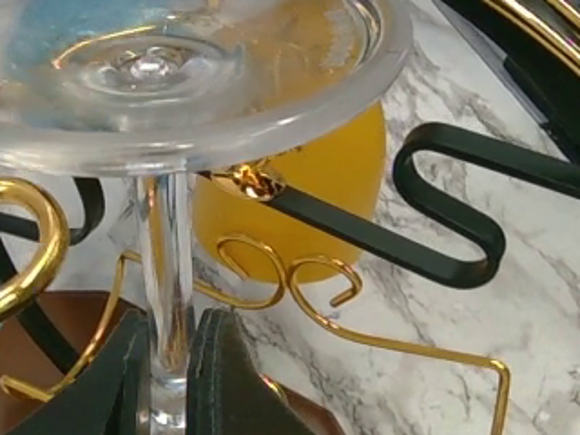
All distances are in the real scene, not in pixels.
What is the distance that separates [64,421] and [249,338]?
1.107 feet

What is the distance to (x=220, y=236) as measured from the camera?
0.301m

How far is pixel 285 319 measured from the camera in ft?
1.425

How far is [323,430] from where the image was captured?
15.04 inches

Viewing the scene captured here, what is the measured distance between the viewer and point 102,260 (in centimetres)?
44.1

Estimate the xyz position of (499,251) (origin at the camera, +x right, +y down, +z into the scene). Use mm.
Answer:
(55, 9, 194)

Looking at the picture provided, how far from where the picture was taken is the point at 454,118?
611 millimetres

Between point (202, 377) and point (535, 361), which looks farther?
point (535, 361)

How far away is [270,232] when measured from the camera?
29.0 centimetres

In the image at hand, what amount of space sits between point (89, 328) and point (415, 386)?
190mm

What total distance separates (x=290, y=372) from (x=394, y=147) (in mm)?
230

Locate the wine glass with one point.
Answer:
(145, 48)

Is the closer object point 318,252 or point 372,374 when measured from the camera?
point 318,252

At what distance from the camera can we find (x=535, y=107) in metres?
0.642

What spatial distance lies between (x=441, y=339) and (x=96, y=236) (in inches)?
8.92

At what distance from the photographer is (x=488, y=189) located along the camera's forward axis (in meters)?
0.555

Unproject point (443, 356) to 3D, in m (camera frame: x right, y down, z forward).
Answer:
(0.089, 0.082, 0.430)
